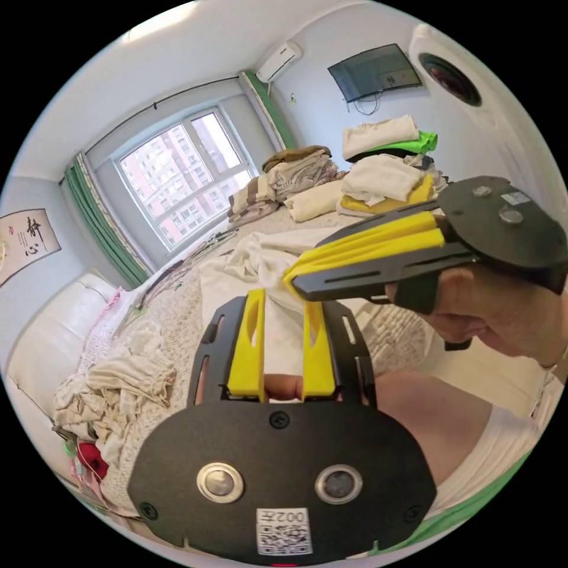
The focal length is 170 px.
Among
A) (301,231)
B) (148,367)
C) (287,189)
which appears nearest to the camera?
(148,367)

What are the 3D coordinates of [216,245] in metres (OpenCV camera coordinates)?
(-0.497, -0.312, 1.100)

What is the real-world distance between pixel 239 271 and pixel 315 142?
9.585 ft

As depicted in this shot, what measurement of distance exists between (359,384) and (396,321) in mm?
270

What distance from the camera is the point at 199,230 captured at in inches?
95.99

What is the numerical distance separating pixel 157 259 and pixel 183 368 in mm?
2696

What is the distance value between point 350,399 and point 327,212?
2.459 ft

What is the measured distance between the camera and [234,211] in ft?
3.730

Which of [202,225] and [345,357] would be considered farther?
[202,225]

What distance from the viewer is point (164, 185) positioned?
2005 millimetres

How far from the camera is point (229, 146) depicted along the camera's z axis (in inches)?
89.97

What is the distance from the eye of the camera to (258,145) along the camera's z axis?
2.314 m

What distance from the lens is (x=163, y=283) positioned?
1128 millimetres

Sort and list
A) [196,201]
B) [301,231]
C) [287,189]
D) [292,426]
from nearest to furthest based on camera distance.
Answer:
[292,426] < [301,231] < [287,189] < [196,201]

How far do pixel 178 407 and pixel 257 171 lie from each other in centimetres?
332.2

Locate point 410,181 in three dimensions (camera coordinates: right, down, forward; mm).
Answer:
(380, -333, 369)

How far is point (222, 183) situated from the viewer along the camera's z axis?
251.6 cm

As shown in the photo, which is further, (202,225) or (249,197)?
(202,225)

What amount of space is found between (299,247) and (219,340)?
0.464m

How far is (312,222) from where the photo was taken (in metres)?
0.681

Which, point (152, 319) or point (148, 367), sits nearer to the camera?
point (148, 367)

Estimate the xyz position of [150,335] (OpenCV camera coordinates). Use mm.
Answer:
(-555, 185, 532)

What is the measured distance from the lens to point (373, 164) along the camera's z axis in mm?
457
